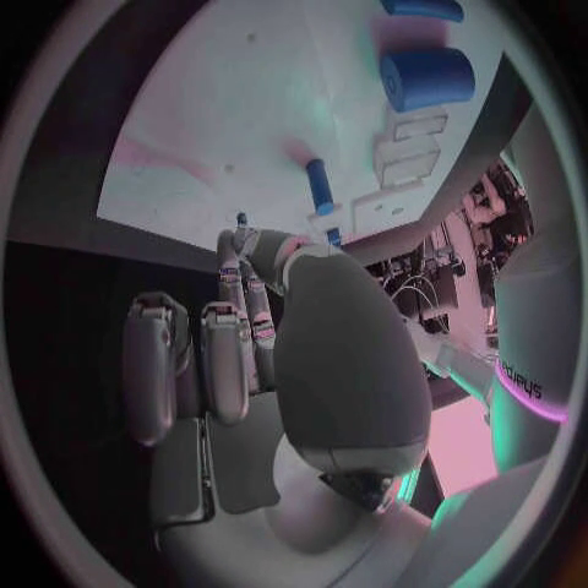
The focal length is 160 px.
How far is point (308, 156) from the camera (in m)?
0.12
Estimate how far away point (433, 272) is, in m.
1.17
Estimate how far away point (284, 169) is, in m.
0.13
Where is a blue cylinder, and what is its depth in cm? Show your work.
Pixel: (317, 177)
Opposite edges: (314, 159), (326, 214)
Apparent span = √((326 - 314)² + (214 - 159)²) = 56 px
True span ≈ 4.3 cm
Depth = focal length · true span / apparent span = 160 · 4.3 / 56 = 12.3 cm
